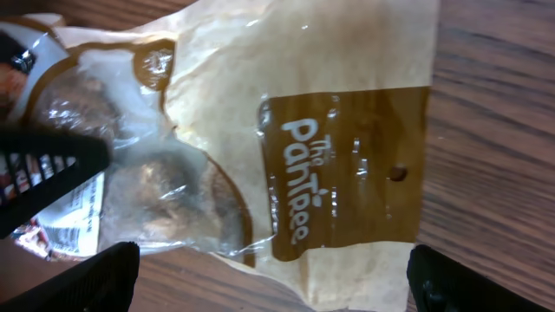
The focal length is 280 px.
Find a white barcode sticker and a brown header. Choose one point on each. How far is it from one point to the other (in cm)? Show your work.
White barcode sticker: pixel (70, 217), depth ≈ 15.6 cm
Brown header: pixel (343, 139), depth ≈ 11.5 cm
Gap in the image plane ≈ 14.8 cm
Depth gap = 15.6 - 11.5 = 4.1 cm
Distance = sqrt(gap in the image plane^2 + depth gap^2) = sqrt(14.8^2 + 4.1^2) = 15.4 cm
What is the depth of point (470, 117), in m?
0.104
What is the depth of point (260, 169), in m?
0.128
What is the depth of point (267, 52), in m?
0.114
